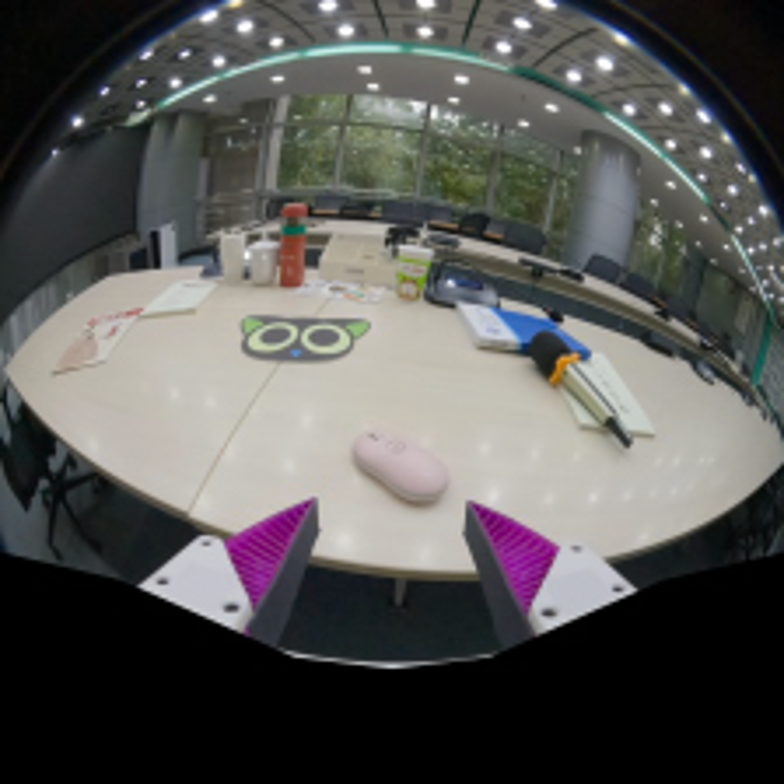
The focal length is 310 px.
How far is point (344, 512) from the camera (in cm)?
26.1
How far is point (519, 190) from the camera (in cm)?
422.6
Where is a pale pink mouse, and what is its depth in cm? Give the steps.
Position in the image: (400, 467)
Opposite edges: (386, 485), (416, 446)
Span in the image = √((416 - 386)² + (485 - 446)²) = 49 px
Real span ≈ 4.8 cm
Distance = focal length × real span / span in the image = 310 × 4.8 / 49 = 30.4 cm
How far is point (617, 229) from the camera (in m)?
2.661
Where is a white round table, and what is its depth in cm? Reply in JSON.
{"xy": [211, 414], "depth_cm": 33.3}
